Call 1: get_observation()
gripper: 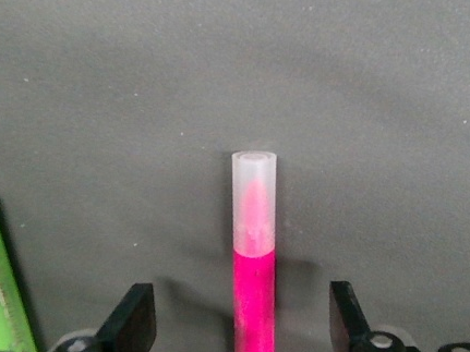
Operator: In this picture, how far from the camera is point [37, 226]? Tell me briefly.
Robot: Estimated at 16.7cm.
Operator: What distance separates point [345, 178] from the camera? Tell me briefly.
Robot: That's 14.7cm.
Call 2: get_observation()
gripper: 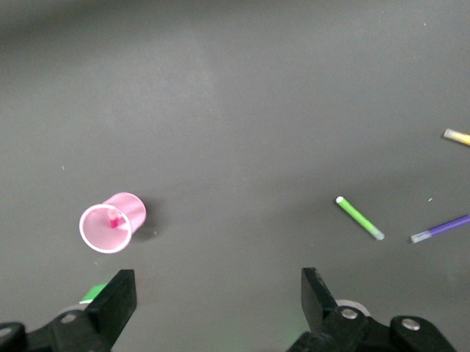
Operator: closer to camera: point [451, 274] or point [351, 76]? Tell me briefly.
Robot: Closer: point [351, 76]
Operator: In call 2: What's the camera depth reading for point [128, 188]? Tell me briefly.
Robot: It's about 57.8cm away.
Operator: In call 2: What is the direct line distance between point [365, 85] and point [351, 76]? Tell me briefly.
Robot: About 3.2cm.
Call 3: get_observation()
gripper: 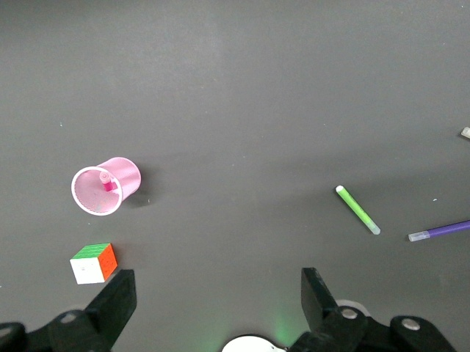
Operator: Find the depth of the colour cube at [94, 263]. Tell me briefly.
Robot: 57.7cm.
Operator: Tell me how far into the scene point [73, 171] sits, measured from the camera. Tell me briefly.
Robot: 58.3cm.
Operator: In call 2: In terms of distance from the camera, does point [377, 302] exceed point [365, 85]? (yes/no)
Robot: yes
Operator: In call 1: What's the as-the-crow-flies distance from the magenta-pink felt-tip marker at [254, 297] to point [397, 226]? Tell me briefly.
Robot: Around 5.8cm, point to point.
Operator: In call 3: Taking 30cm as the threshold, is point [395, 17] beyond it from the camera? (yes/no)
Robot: yes
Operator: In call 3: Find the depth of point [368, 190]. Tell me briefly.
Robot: Estimated at 55.8cm.
